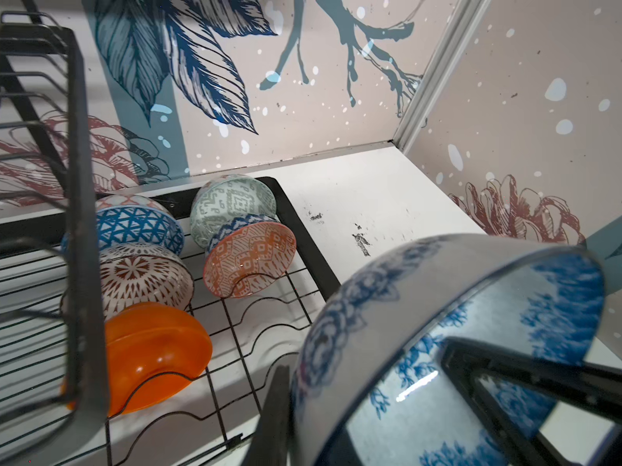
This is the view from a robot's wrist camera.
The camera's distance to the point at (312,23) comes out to 0.432 metres.
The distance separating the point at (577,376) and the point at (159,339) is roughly 0.276 metres.
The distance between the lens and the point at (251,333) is 0.310 metres.
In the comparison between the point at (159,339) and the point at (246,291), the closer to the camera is the point at (159,339).
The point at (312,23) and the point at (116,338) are 0.492 metres apart.
